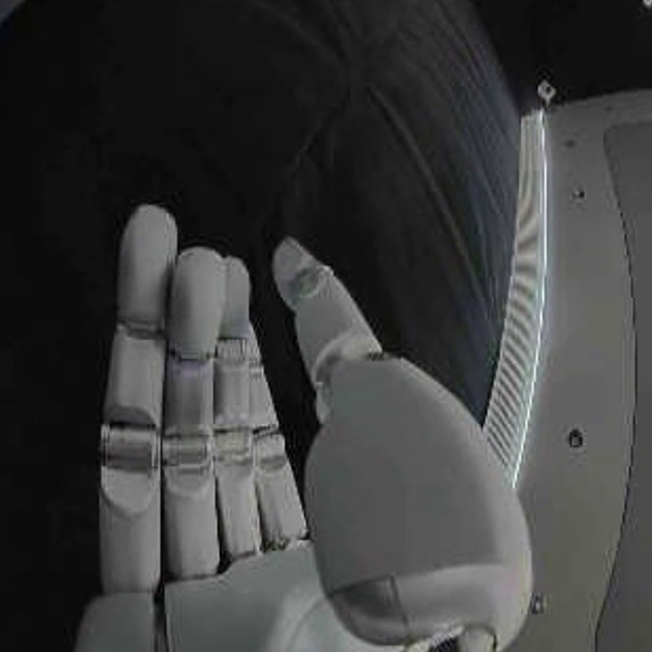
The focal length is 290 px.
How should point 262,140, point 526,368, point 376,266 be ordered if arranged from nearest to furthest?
1. point 262,140
2. point 376,266
3. point 526,368

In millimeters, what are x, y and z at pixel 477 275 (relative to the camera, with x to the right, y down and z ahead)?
(778, -227, 1354)

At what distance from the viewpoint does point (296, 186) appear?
0.66 m

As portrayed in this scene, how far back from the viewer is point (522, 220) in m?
1.85

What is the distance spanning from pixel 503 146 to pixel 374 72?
5.076 feet

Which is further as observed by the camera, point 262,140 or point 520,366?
point 520,366

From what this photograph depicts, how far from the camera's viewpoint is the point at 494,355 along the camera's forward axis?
1519 mm

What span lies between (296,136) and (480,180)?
125.2cm

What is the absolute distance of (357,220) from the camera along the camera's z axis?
79.9 cm

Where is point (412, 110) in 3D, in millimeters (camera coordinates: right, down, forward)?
(343, -690, 1005)

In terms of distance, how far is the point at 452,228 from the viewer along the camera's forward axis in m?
1.18

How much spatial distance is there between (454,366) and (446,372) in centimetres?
8.4

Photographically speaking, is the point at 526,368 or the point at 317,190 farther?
the point at 526,368

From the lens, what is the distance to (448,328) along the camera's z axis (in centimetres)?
113.3

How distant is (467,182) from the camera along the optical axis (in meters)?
1.31

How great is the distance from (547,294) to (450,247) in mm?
887

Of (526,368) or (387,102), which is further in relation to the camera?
(526,368)

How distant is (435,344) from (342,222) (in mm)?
561

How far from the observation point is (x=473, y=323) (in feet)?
4.30

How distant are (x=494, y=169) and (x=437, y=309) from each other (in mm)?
1172

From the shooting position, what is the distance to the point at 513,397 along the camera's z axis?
1.37m

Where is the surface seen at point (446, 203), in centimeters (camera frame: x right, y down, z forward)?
(51.8, -43.4, 114.9)

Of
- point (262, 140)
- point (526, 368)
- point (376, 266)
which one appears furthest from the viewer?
point (526, 368)
